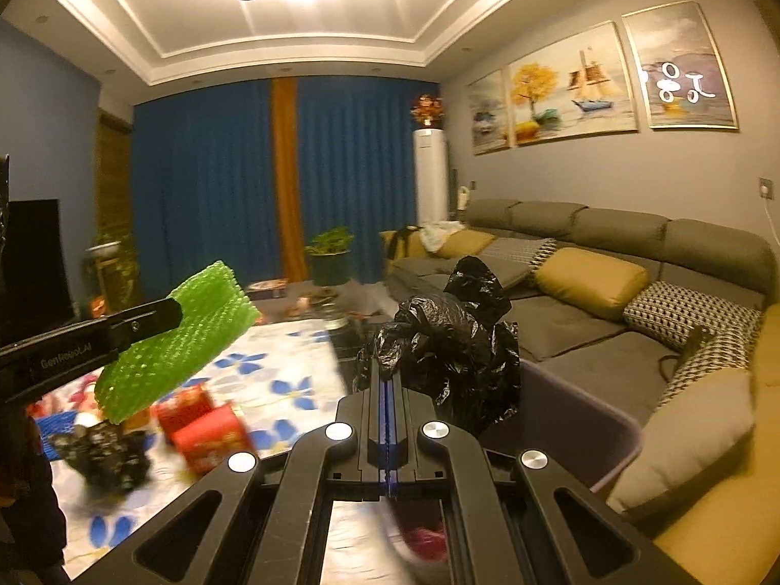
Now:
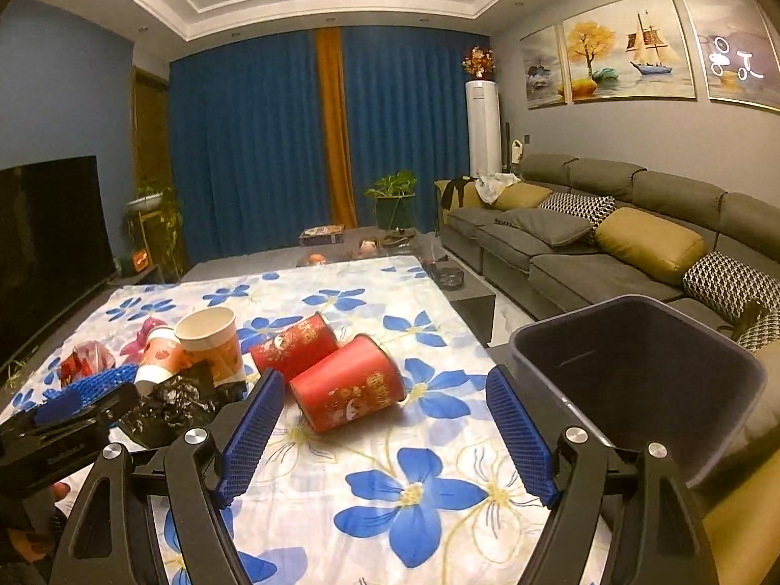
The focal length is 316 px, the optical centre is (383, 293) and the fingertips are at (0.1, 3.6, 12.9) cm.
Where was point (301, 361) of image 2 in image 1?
[184, 418]
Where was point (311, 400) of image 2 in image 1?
[184, 449]
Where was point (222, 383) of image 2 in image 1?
[134, 430]
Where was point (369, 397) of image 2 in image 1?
[227, 450]
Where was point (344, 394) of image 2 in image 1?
[207, 447]
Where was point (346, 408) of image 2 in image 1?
[210, 457]
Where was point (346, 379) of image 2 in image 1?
[207, 434]
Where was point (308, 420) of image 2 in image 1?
[186, 464]
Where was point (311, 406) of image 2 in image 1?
[186, 453]
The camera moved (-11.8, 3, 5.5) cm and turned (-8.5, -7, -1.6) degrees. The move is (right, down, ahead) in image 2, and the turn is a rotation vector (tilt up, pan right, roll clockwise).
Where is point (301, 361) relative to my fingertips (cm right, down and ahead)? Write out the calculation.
Match in image 1: (184, 418)
Lens distortion: too large to triangulate
Depth by eye ≈ 28.6 cm
Right of the camera ≈ -7.7 cm
Down from the camera ≈ 6.4 cm
Offset = (right, down, depth) - fingertips = (-7.7, 6.4, 28.6) - (0.1, 3.6, 12.9) = (-7.8, 2.8, 15.7) cm
If I closed now, would that point be between the fingertips? no
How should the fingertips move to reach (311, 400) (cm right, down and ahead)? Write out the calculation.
Match in image 1: (184, 449)
Lens distortion: too large to triangulate
Depth by eye ≈ 23.4 cm
Right of the camera ≈ -5.7 cm
Down from the camera ≈ 8.4 cm
Offset = (right, down, depth) - fingertips = (-5.7, 8.4, 23.4) - (0.1, 3.6, 12.9) = (-5.8, 4.8, 10.5) cm
If I closed now, would that point be between the fingertips? no
